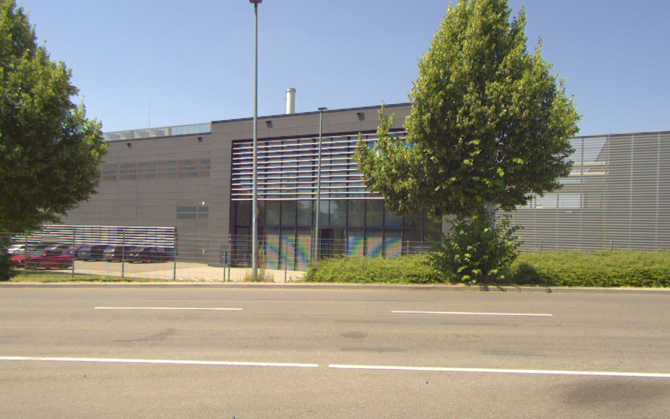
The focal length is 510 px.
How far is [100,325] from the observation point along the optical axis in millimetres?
7585

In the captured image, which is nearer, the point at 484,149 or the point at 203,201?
the point at 484,149

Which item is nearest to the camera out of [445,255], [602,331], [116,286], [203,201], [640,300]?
[602,331]

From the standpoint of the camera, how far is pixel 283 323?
809cm

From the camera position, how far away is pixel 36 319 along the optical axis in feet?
25.7

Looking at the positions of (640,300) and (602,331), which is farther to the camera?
(640,300)

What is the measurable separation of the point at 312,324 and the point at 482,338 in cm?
261

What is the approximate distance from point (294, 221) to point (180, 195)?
13.9 m

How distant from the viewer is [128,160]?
49615 mm

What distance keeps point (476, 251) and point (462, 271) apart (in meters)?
0.88

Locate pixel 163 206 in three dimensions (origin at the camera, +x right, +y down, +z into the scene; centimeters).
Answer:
(-1653, -35, 4750)

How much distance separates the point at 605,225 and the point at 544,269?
16872 mm

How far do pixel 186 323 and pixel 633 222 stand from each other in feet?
101

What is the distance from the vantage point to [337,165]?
37.7m

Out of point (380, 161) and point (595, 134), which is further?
point (595, 134)

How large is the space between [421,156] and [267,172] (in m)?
26.9

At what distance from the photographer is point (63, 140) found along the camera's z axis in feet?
58.1

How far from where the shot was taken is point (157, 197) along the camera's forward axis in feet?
157

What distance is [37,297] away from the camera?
1018cm

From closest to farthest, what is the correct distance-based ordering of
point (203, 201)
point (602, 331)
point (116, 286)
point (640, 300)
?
point (602, 331), point (640, 300), point (116, 286), point (203, 201)

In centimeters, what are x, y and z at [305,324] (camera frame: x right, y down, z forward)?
(-48, 180, 820)

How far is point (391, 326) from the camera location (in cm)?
812

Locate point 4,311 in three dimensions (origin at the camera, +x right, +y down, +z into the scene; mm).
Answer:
(-5994, 1757, 8543)
